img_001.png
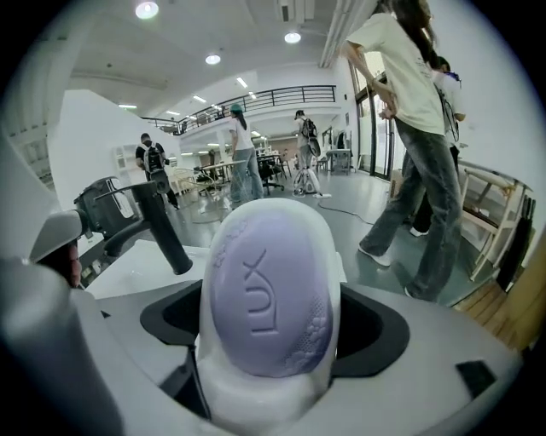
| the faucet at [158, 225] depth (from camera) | 0.18 m |
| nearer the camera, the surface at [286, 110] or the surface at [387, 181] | the surface at [387, 181] |
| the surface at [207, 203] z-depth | 2.39 m |
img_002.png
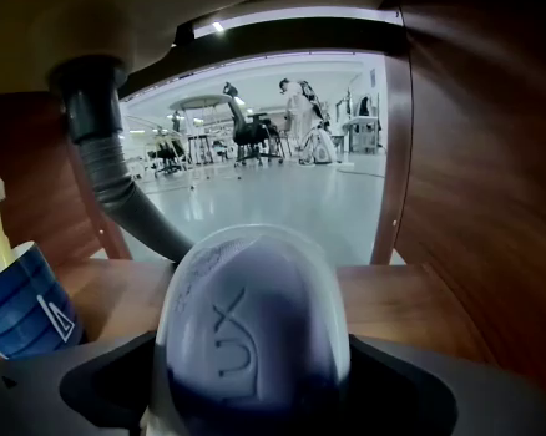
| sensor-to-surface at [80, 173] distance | 0.26 m |
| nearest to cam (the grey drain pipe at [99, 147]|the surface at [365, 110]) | the grey drain pipe at [99, 147] |
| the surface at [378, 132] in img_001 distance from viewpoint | 2.42 m |
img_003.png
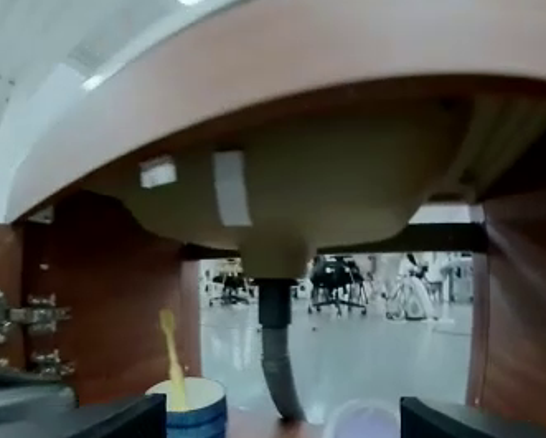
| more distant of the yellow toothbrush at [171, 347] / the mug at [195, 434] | the yellow toothbrush |
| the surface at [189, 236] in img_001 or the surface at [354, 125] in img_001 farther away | the surface at [354, 125] in img_001 |
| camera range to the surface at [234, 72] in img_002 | 4.65 m |
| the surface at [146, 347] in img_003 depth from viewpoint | 0.37 m |
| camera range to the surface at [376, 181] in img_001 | 2.52 m |
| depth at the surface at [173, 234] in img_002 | 0.17 m |
